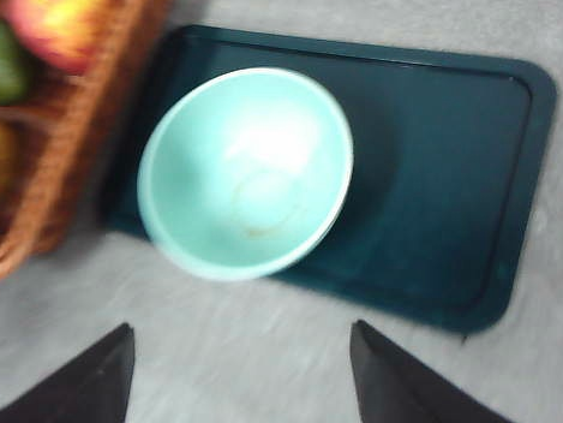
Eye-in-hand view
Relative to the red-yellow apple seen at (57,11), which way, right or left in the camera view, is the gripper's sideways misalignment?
right
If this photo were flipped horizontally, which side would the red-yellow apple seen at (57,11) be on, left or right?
right
